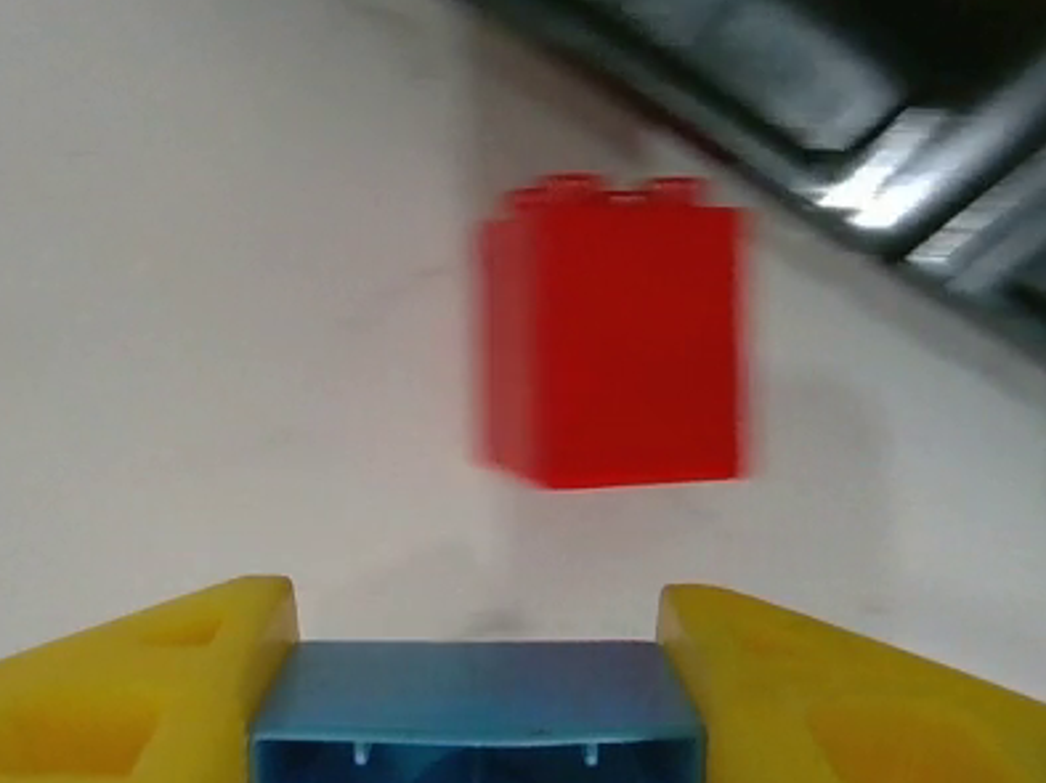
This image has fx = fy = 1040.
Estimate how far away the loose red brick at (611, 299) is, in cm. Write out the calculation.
Actual span ≈ 4.1 cm
Edges: (611, 184), (611, 487)
Apparent span = 487 - 184 = 303 px
Depth = focal length × actual span / apparent span = 1040 × 4.1 / 303 = 14.1 cm
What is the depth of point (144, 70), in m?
0.155
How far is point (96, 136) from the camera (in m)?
0.153
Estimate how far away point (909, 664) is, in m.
0.075
